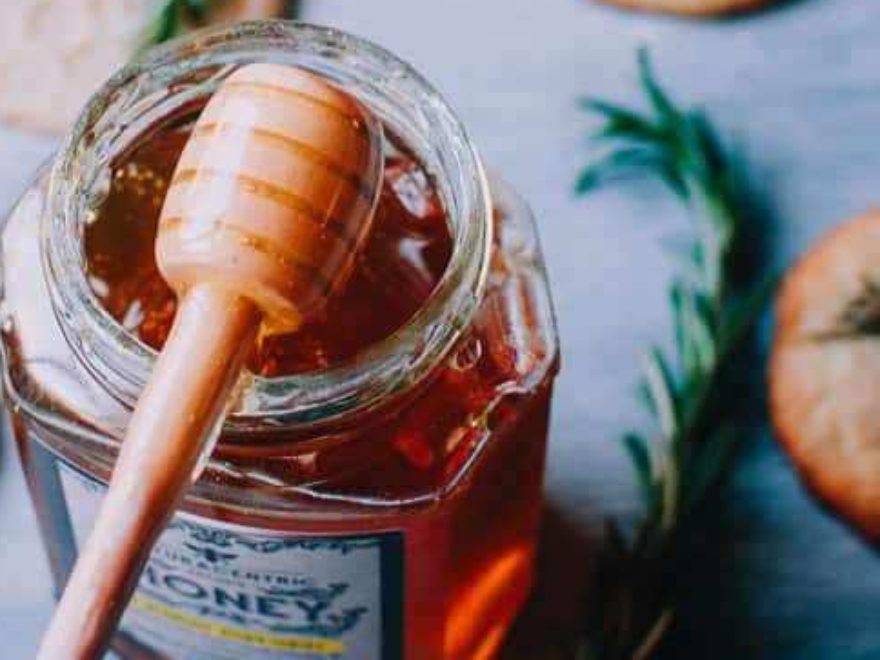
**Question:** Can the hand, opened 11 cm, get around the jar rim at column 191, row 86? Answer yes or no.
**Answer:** yes

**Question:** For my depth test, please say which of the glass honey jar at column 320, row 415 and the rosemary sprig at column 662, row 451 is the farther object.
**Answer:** the rosemary sprig

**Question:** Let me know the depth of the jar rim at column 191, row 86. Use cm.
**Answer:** 34.2 cm

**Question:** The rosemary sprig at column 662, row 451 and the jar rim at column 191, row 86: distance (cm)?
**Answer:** 10.2 cm

